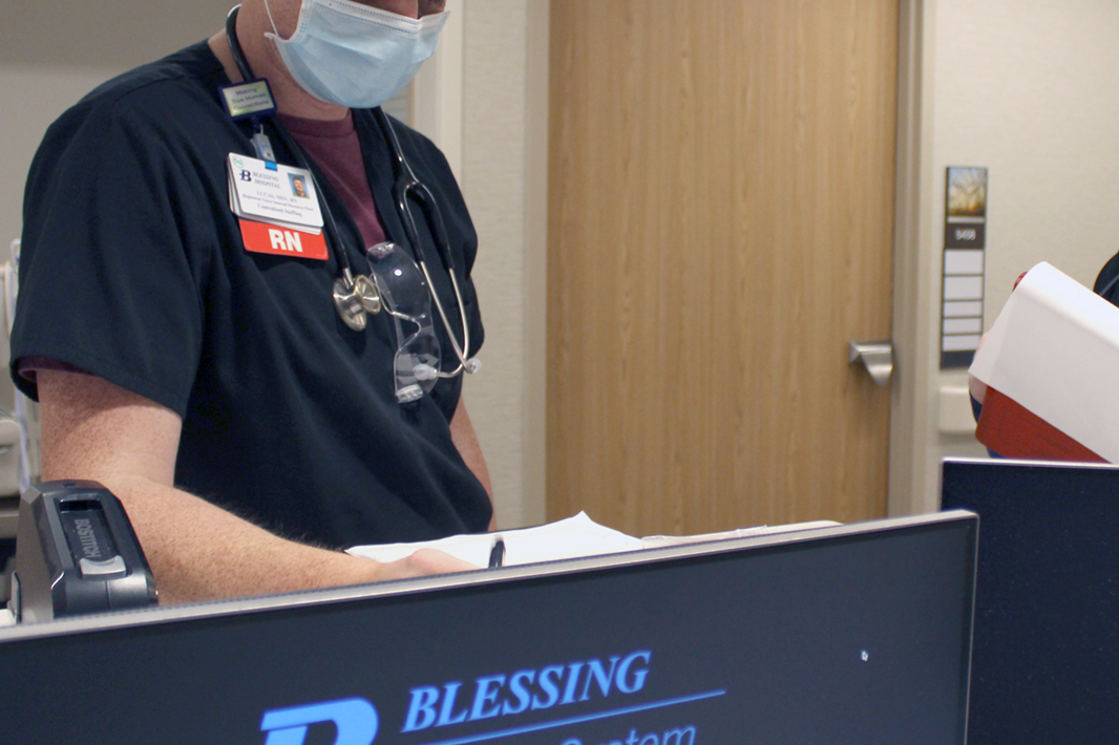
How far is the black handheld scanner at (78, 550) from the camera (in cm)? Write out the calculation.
Edge pixels: (16, 575), (153, 575)
Real span ≈ 7.3 cm
Apparent span = 153 − 16 = 137 px
Focal length ≈ 1240 px
Distance from the camera = focal length × real span / apparent span = 1240 × 7.3 / 137 = 66.1 cm
